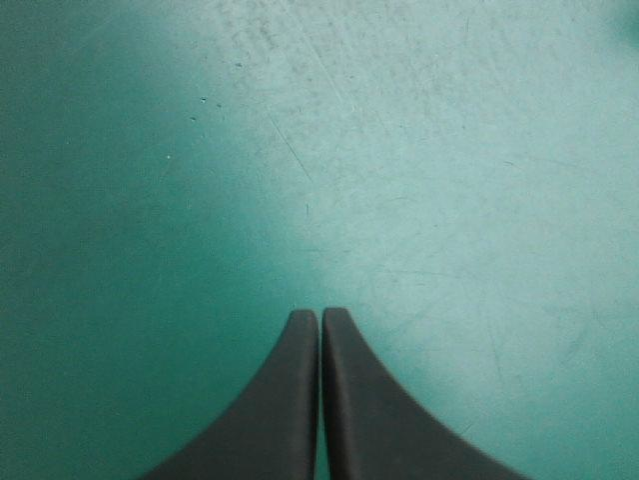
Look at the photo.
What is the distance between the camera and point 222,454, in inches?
Roughly 2.5 inches.
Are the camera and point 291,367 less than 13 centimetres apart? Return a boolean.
True
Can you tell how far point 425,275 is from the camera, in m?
Roughly 0.252 metres.
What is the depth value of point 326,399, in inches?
Roughly 3.9 inches.
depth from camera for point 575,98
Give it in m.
Roughly 0.264 metres.
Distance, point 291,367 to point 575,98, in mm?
Roughly 243 millimetres.
